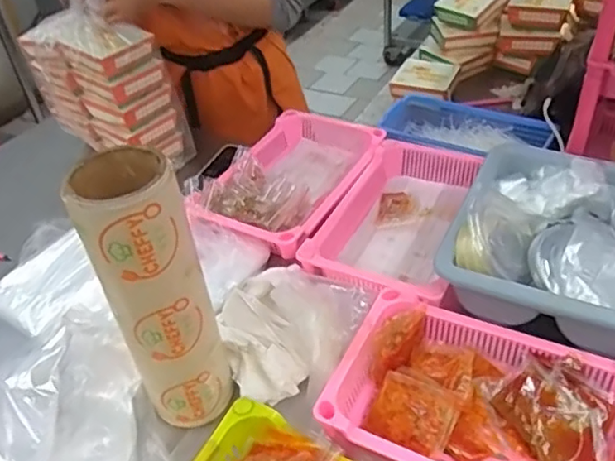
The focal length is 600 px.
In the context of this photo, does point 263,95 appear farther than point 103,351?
Yes

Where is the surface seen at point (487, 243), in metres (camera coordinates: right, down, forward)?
(0.205, 0.015, 0.682)

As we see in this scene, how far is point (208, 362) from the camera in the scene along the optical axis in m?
0.612

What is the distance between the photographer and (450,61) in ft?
3.736

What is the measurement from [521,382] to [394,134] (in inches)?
20.50

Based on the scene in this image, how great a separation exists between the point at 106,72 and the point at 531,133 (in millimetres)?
660

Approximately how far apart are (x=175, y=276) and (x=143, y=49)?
50.9cm

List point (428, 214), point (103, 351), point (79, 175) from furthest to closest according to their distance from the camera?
point (428, 214) → point (103, 351) → point (79, 175)

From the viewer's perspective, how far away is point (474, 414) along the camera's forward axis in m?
0.612

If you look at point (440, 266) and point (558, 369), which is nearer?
point (558, 369)

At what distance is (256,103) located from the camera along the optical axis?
44.26 inches

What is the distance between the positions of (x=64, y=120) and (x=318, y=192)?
446 millimetres

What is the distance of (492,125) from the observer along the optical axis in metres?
0.989

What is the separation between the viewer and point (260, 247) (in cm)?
82.9

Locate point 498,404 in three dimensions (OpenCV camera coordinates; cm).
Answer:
(19.9, 18.1, 62.0)

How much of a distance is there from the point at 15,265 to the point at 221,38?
49.7cm

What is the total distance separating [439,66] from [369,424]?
2.364 feet

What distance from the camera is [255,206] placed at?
33.16 inches

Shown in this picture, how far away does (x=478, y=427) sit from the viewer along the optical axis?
1.997 ft

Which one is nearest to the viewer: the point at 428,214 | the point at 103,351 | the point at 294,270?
the point at 103,351

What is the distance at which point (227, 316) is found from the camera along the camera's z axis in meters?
0.721

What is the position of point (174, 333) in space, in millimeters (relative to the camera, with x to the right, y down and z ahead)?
(-126, 98, 562)

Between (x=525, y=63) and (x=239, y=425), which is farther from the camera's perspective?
(x=525, y=63)
